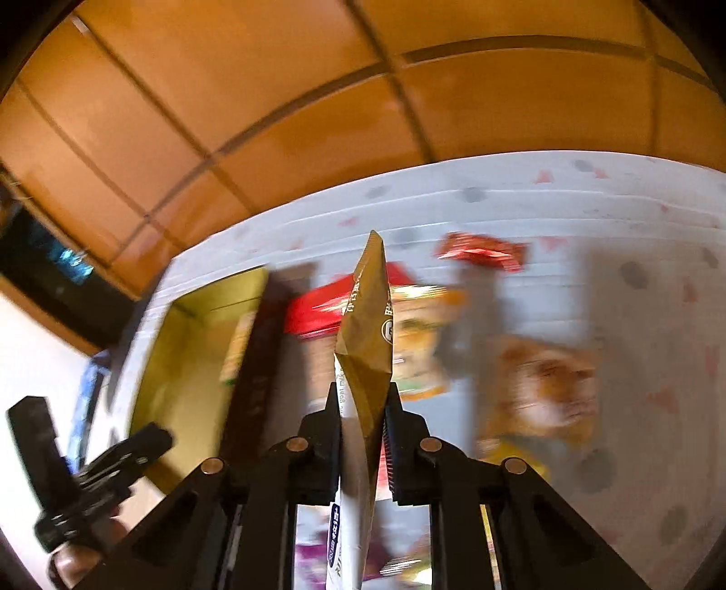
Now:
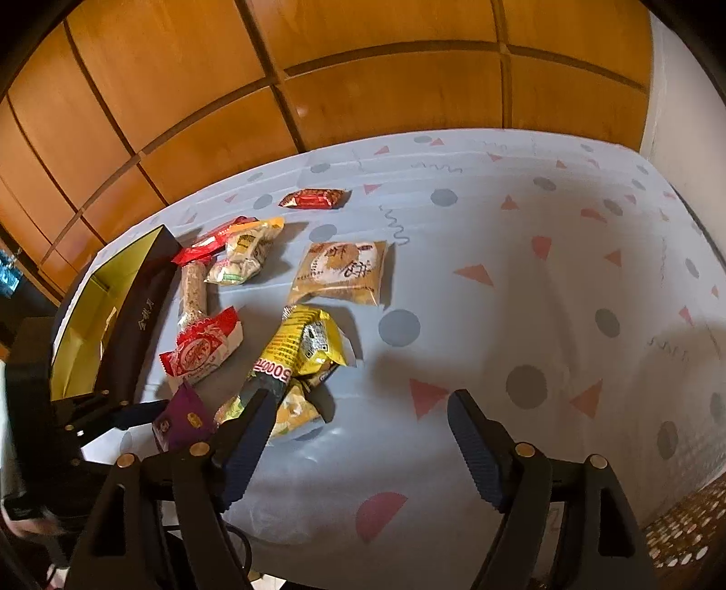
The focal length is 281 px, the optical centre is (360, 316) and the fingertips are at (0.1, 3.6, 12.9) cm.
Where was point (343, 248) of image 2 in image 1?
[557, 368]
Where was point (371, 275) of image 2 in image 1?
[590, 416]
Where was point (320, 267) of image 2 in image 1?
[527, 393]
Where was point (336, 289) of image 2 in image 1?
[552, 434]
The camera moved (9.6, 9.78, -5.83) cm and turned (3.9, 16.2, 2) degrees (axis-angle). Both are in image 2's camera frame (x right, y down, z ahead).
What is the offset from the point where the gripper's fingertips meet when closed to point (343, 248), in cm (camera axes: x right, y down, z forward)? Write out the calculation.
Match in image 1: (557, 368)
Lens distortion: large, but it has little effect on this depth
With the camera's turn undone = (557, 368) rotated by (-3.9, -16.2, -2) degrees = (459, 375)
Parallax in y = 375 - 248 = 127 px
Pixels from centre = 375 - 316 = 59 px
Depth = (focal length · move down - pixels from centre · move ahead) / parallax = (281 · 9.78 - 59 · (-5.83)) / 127 = (2748.18 - (-343.97)) / 127 = 3092.15 / 127 = 24.3 cm
Right of the camera = (x - centre x) · depth / focal length = (343 - 360) · 24.3 / 281 = -1.5 cm
Down from the camera = (y - centre y) · depth / focal length = (248 - 316) · 24.3 / 281 = -5.9 cm
From the fingertips = (right, down, depth) - fingertips = (-1.5, -5.9, 24.3) - (0.1, 3.6, 12.9) = (-1.6, -9.5, 11.4) cm
Between the fingers? no
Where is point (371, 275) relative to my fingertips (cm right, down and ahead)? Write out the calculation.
Match in image 1: (590, 416)
Lens distortion: too large to triangulate
Depth ≈ 21.0 cm
Right of the camera = (x - centre x) · depth / focal length = (371 - 360) · 21.0 / 281 = 0.8 cm
Down from the camera = (y - centre y) · depth / focal length = (275 - 316) · 21.0 / 281 = -3.1 cm
From the fingertips = (right, down, depth) - fingertips = (0.8, -3.1, 21.0) - (0.1, 3.6, 12.9) = (0.7, -6.7, 8.1) cm
Between the fingers? no
